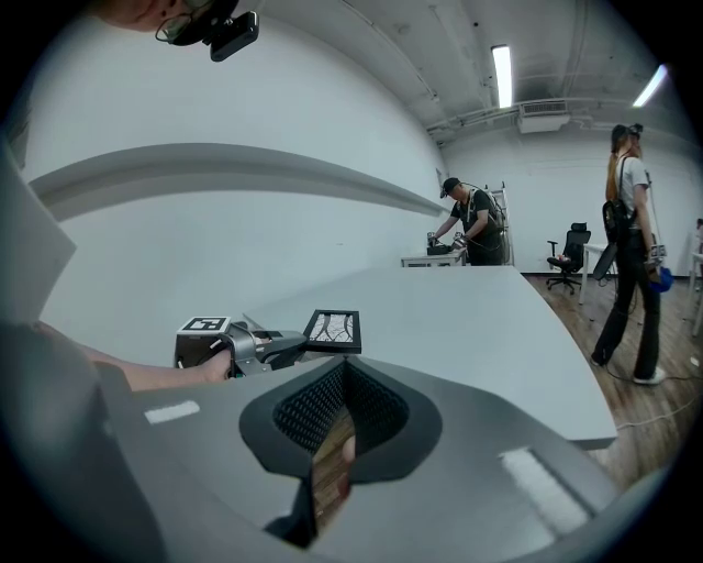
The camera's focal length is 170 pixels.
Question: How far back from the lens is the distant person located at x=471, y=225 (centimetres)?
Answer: approx. 130.1 cm

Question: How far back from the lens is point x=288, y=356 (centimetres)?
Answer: approx. 23.2 cm

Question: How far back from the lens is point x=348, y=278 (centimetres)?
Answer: approx. 100.8 cm

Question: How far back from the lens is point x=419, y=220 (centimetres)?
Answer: approx. 207.3 cm

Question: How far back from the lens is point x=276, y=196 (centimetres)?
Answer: approx. 79.1 cm

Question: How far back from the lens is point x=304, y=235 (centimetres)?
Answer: approx. 92.2 cm

